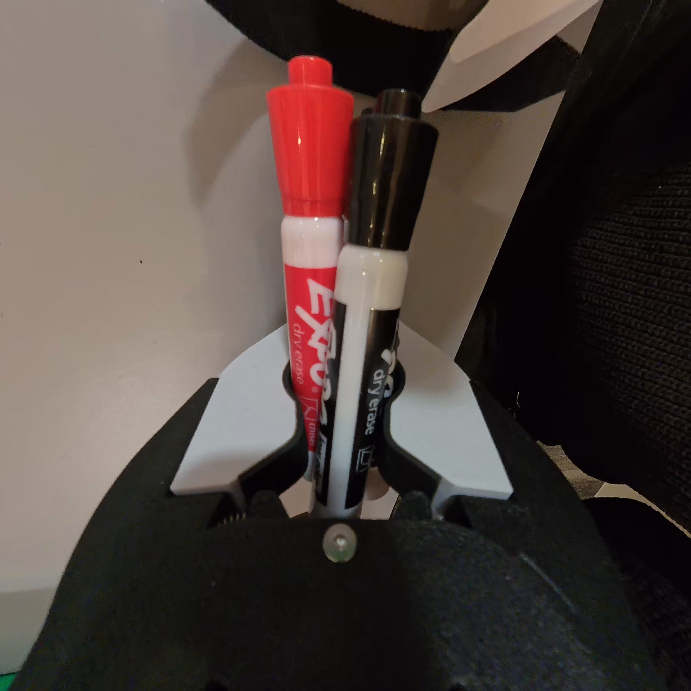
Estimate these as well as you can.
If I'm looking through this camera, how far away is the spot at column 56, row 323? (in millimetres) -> 117
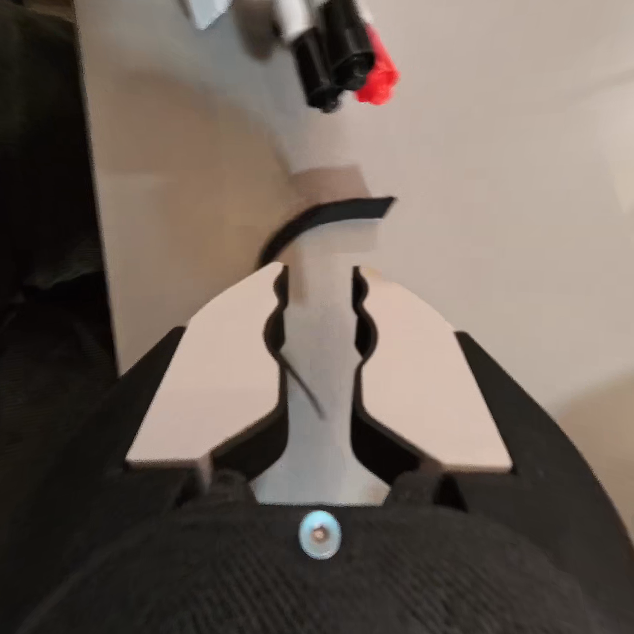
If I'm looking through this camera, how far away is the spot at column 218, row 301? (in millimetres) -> 106
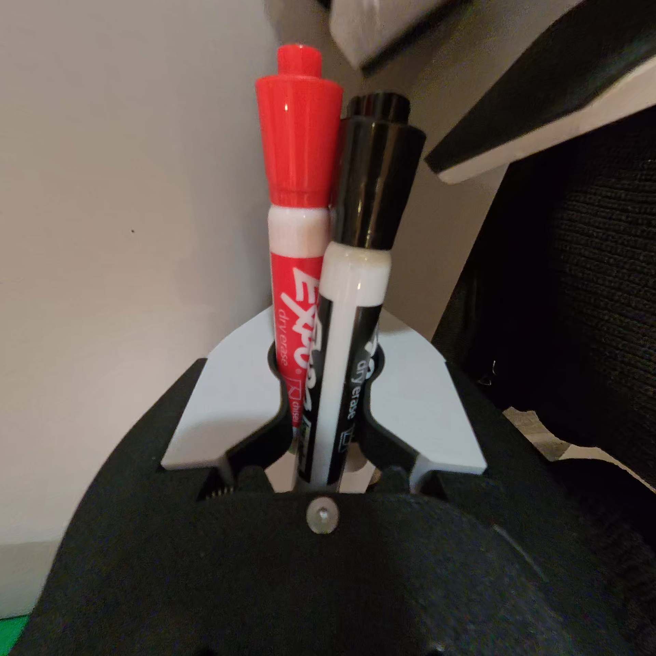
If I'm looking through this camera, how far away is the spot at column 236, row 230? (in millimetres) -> 123
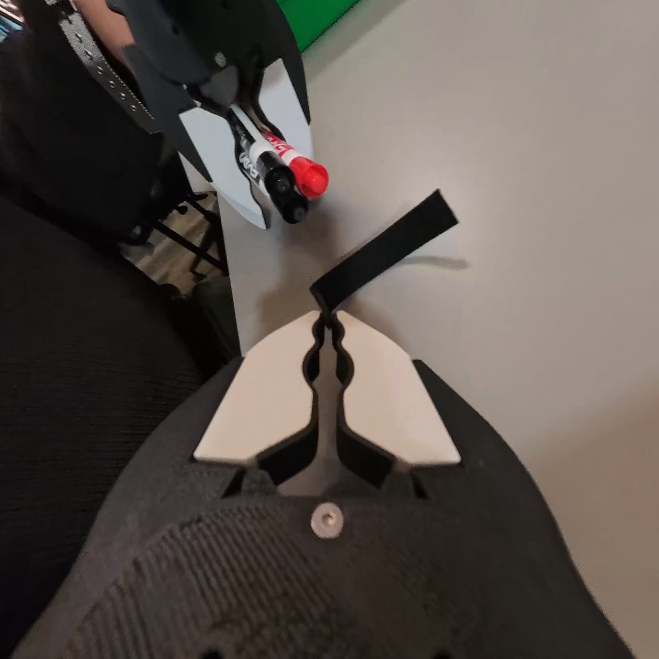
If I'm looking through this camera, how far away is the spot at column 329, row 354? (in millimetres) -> 180
